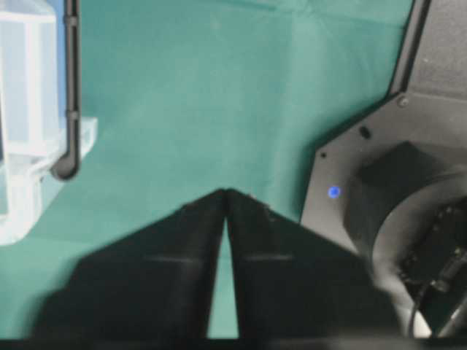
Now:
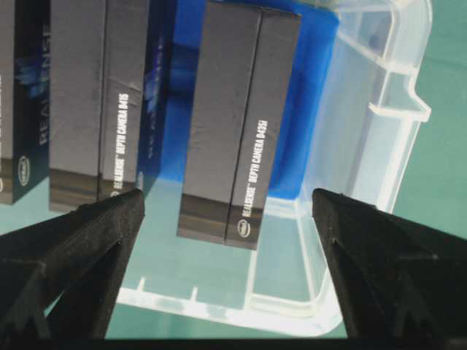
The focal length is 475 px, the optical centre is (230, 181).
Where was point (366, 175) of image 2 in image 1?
[11, 80]
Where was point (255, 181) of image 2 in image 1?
out of view
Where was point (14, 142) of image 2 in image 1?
out of view
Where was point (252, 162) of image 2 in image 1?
out of view
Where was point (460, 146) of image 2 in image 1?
[221, 76]
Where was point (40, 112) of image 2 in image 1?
out of view
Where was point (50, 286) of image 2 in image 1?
on the gripper
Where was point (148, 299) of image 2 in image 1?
out of view
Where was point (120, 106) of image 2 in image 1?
out of view
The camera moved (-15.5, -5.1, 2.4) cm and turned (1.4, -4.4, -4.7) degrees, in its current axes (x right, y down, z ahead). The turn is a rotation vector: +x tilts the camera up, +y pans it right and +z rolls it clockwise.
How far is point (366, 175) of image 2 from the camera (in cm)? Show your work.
In image 1: (11, 80)
Lens distortion: small
Without the rotation = (11, 80) rotated by (-1.4, 4.4, 4.7) degrees = (63, 79)
Shift in x = 63 - 366 = -303 px
Pixels from centre = 63 - 230 = -167 px
Depth = (focal length × move right - pixels from centre × move ahead) / shift = (475 × (-15.5) - (-167) × 2.4) / (-303) = (-7362.5 - (-400.8)) / (-303) = -6961.7 / (-303) = 23.0 cm
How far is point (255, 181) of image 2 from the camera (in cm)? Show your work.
In image 1: out of view, so can't triangulate
Depth ≈ 28.3 cm
